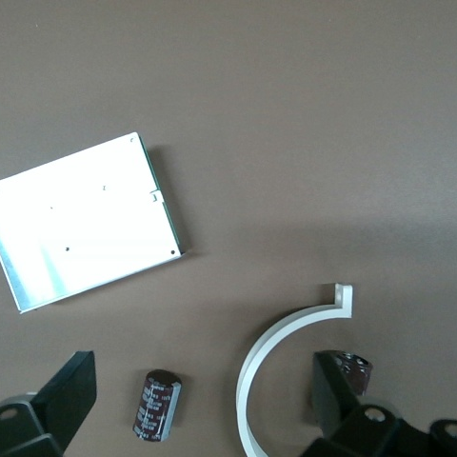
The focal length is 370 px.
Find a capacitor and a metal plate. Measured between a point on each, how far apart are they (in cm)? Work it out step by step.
Capacitor: pixel (161, 386), depth ≈ 29.0 cm
Metal plate: pixel (78, 223), depth ≈ 27.3 cm
Offset in the image plane ≈ 14.1 cm
Depth offset = 29.0 − 27.3 = 1.7 cm
Total distance = √(offset in the image plane² + depth offset²) = √(14.1² + 1.7²) = 14.2 cm
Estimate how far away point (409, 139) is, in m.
0.313
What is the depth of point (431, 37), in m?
0.311
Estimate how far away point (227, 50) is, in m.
0.310
